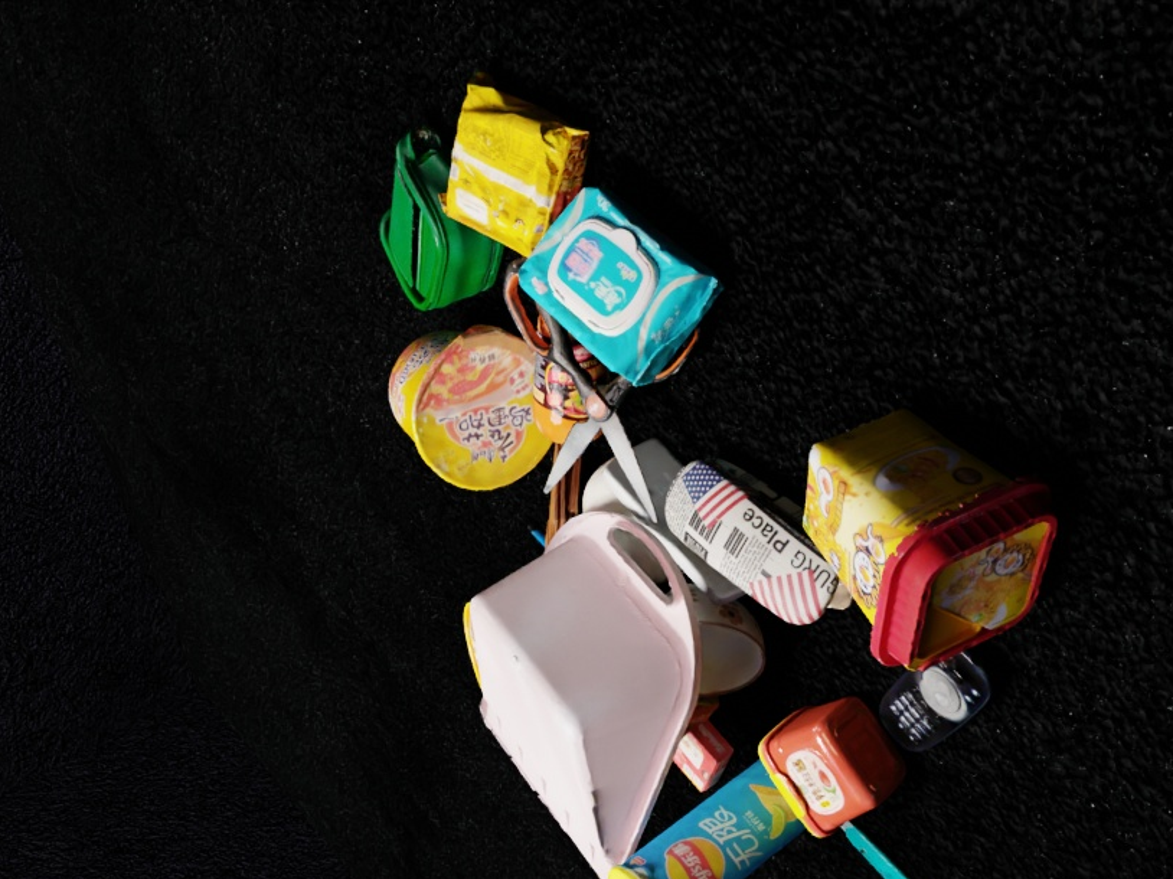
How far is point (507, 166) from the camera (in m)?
0.960
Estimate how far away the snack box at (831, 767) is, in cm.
102.4
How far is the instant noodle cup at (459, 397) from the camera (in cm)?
117.5
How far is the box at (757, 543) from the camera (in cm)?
95.7
